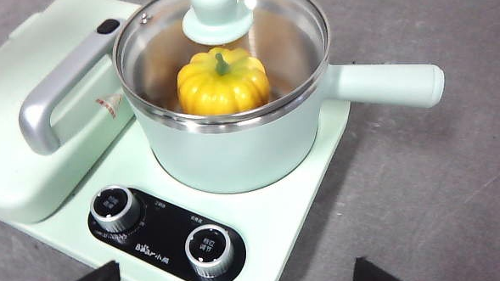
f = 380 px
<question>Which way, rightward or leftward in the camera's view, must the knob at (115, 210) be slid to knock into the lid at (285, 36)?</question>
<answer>rightward</answer>
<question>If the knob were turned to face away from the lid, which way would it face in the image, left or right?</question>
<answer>left</answer>
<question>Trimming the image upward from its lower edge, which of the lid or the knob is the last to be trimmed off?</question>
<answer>the lid</answer>
